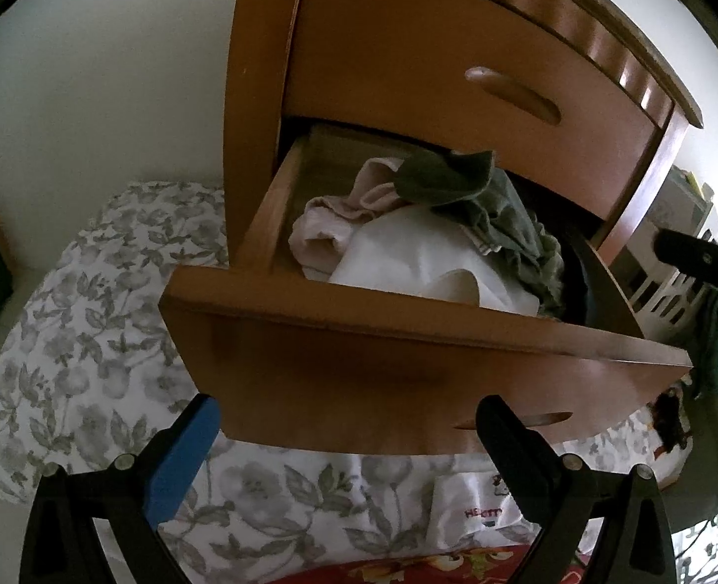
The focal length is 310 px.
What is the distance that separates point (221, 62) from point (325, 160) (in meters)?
0.376

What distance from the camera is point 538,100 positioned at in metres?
0.194

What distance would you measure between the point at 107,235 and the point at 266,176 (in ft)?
1.478

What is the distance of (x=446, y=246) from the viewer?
0.205 metres

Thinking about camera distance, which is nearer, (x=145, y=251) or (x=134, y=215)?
(x=145, y=251)

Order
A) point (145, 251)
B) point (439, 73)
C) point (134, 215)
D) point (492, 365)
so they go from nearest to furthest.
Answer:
point (492, 365)
point (439, 73)
point (145, 251)
point (134, 215)

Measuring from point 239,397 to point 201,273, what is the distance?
6.7cm

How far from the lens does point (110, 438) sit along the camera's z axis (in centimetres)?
23.0

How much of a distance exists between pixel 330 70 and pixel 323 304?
7.97 inches

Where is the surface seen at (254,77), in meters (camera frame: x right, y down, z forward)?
(-0.078, -0.168, 0.183)

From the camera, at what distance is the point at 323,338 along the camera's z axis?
0.304 feet

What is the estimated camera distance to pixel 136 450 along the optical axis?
235 millimetres

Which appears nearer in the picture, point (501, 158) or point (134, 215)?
point (501, 158)

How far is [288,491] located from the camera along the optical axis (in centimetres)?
25.8

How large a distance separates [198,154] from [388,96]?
544 millimetres

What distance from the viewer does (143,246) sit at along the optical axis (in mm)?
440

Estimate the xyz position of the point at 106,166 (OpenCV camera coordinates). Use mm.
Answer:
(-651, -344, 539)

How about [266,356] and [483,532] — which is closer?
[266,356]

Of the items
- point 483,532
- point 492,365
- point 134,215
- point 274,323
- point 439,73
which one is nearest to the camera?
point 274,323

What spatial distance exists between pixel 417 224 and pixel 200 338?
16.8cm

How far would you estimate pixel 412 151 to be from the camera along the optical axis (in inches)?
13.42

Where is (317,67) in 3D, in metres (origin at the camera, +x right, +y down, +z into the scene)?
(-0.030, -0.175, 0.188)

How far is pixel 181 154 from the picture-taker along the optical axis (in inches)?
21.96
